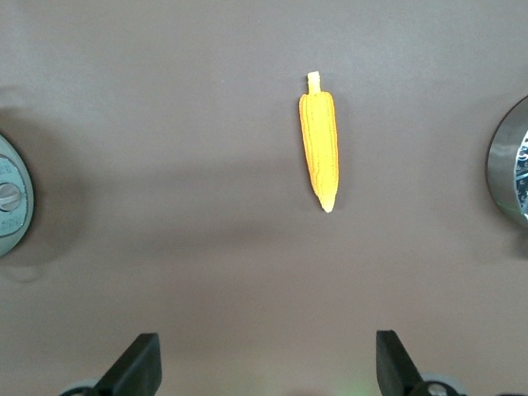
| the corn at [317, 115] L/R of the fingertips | Right |
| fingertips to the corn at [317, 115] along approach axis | 382 mm |
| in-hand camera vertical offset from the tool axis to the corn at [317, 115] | Up by 142 mm |
